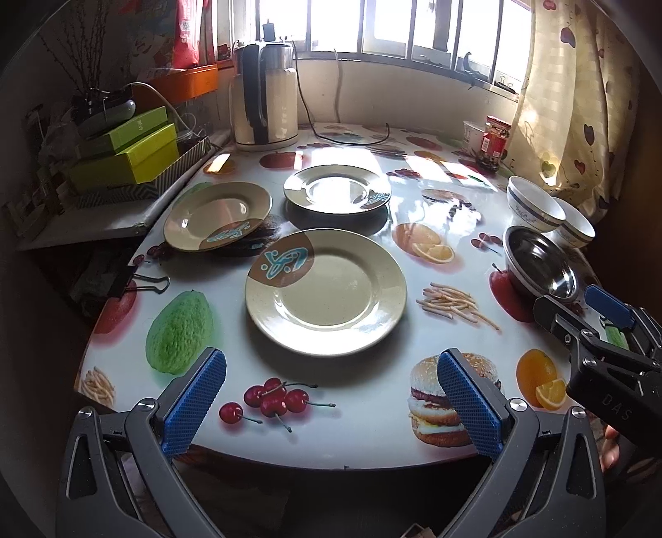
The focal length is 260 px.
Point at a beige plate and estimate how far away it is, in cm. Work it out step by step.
Position in the image: (322, 292)
Endpoints: (245, 292), (406, 292)
Size in pixels = 406 - 245 = 161 px
Real size ≈ 14.5 cm
Depth = focal length · real size / size in pixels = 260 · 14.5 / 161 = 23.4 cm
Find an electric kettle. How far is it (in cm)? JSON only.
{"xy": [269, 120], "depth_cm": 42.2}
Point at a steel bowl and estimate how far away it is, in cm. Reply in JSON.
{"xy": [538, 267], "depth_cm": 26.0}
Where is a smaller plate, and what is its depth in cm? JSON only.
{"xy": [339, 189], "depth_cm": 34.9}
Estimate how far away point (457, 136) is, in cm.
63.1
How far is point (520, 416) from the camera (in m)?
0.055
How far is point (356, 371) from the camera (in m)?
0.188
